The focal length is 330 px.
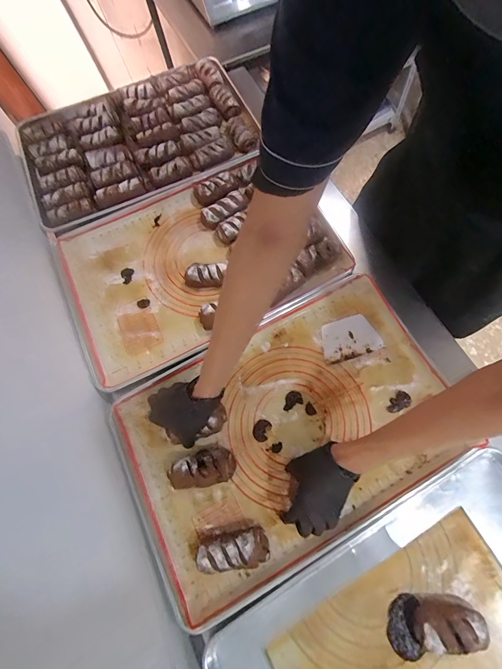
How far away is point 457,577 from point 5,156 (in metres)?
1.341

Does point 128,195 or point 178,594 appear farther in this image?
point 128,195

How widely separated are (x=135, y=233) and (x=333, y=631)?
853mm

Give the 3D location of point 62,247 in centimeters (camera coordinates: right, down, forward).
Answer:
(-42.0, -19.9, 77.1)

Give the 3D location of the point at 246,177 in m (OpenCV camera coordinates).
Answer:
(-0.009, -0.385, 0.786)

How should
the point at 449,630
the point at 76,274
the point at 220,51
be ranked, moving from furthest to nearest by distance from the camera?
the point at 220,51
the point at 76,274
the point at 449,630

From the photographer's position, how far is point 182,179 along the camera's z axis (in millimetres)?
805

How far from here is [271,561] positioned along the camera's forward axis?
590 mm

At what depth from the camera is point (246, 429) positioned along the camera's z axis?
2.163 feet

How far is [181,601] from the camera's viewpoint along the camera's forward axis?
1.927 ft

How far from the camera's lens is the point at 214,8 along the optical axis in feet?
2.988

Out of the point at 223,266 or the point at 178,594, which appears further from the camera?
the point at 223,266

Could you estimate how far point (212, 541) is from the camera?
0.605 meters

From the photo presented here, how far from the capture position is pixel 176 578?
608 millimetres

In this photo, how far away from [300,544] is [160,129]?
3.173 feet

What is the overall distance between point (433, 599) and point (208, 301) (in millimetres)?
657

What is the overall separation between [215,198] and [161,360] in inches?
15.78

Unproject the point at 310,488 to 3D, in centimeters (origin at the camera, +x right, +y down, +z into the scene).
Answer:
(9.9, 24.7, 55.9)

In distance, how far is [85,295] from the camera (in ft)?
2.463

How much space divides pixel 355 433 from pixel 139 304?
523 mm

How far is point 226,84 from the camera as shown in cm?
84.2

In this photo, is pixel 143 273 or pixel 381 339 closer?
pixel 381 339

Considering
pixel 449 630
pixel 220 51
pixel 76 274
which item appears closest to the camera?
pixel 449 630
